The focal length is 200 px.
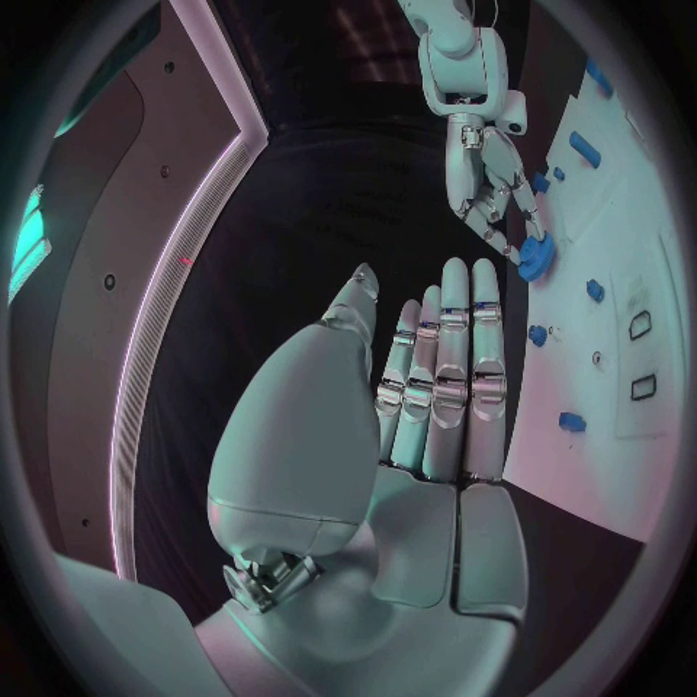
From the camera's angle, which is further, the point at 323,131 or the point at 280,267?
the point at 323,131

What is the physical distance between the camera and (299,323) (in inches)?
28.42

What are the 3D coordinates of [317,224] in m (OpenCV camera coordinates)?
(-0.160, -0.457, 0.826)

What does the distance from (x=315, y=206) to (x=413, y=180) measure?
0.477 meters

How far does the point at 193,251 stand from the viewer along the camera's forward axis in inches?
38.26

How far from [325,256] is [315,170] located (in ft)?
1.780

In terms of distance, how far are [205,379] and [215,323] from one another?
226mm

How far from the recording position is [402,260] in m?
0.695

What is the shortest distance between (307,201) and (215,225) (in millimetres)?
720

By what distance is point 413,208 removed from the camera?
0.739 meters

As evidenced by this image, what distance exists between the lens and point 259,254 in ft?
2.835

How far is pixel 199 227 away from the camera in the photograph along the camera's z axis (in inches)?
37.91

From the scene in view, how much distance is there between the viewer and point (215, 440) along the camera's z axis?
681mm

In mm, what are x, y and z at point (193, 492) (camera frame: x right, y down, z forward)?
(-732, 534, 638)

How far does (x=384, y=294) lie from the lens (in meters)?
0.678

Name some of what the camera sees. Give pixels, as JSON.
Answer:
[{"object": "gear", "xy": [537, 260]}]

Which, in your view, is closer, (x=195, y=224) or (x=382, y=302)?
(x=382, y=302)

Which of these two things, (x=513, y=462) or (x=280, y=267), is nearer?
(x=513, y=462)
